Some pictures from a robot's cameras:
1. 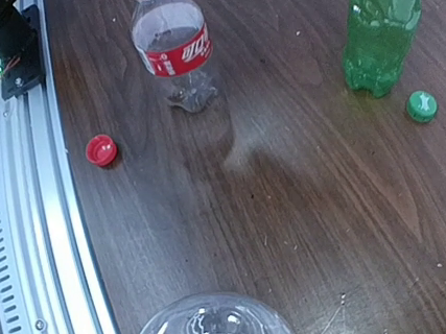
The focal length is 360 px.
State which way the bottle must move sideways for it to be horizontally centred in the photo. left
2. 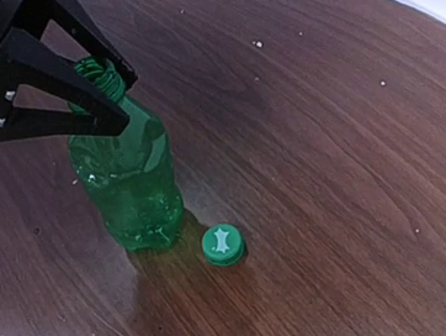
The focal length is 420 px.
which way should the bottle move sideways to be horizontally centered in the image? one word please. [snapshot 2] right
